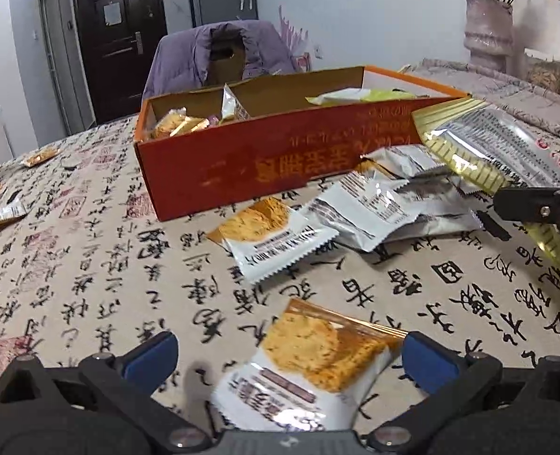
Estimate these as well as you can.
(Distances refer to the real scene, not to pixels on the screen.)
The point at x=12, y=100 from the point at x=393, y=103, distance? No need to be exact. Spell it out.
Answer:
Two hundred eighty-four centimetres.
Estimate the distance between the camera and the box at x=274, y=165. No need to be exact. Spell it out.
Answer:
Twenty-nine centimetres.
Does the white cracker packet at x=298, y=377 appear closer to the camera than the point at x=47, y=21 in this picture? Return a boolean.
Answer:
True
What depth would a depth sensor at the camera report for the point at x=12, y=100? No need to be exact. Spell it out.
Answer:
One hundred ninety-seven centimetres.
